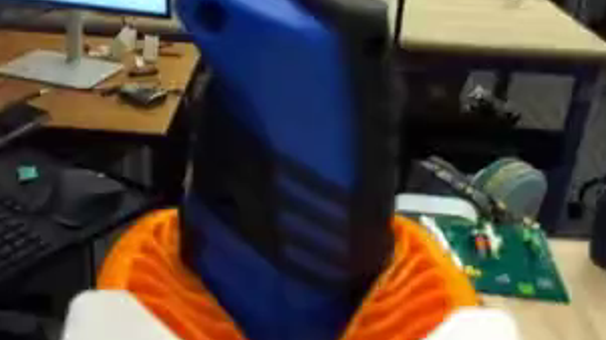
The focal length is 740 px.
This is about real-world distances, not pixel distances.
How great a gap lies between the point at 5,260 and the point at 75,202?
14.2 cm

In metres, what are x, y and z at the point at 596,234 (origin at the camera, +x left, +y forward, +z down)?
(-0.355, 0.905, 0.079)

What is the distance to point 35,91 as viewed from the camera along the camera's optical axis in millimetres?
1597

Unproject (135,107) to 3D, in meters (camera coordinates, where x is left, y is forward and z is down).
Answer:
(0.359, 1.570, -0.134)

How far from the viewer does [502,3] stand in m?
2.634

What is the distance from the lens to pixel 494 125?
2575 millimetres

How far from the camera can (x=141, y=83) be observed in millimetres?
1686

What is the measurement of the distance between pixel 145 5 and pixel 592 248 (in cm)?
103.3

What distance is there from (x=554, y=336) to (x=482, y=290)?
3.83 inches

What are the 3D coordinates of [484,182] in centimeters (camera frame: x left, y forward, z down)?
(-28.1, 115.8, 1.9)

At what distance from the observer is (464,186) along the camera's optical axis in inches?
44.39

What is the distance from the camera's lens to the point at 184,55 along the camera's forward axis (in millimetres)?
1871

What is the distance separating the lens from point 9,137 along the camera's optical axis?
1.087m

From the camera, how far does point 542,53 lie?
7.048 feet

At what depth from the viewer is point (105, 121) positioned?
1490 mm
